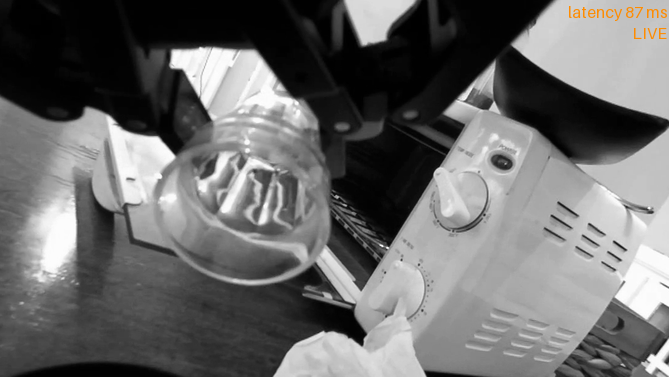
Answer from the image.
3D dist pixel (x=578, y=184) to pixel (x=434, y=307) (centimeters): 13
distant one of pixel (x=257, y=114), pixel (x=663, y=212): pixel (x=663, y=212)
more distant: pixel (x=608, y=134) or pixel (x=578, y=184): pixel (x=578, y=184)
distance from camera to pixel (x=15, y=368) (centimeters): 17
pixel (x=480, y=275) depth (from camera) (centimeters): 28
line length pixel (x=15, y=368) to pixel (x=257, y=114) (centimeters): 14
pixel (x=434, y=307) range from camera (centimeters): 27
